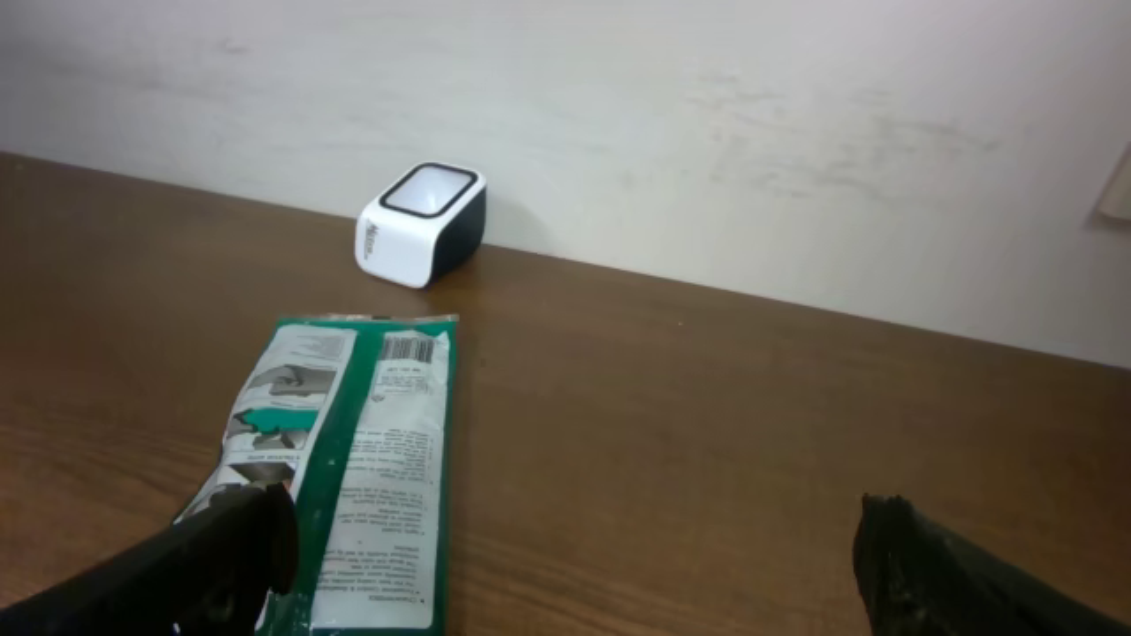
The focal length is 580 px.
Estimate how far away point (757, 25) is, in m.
0.494
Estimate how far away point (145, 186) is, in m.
0.715
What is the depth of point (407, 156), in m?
0.635
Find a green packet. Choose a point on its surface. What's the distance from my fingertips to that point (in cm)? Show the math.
Where the fingertips would meet: at (559, 526), depth ≈ 9.5 cm
Green packet: at (340, 421), depth ≈ 33.8 cm
Forward = object depth - fingertip depth = 33.8 - 9.5 = 24.3 cm
Right of the fingertips ≈ -13.0 cm
Down from the fingertips ≈ 2.8 cm
Total distance = √(forward² + right² + down²) = √(24.3² + (-13.0)² + 2.8²) = 27.7 cm
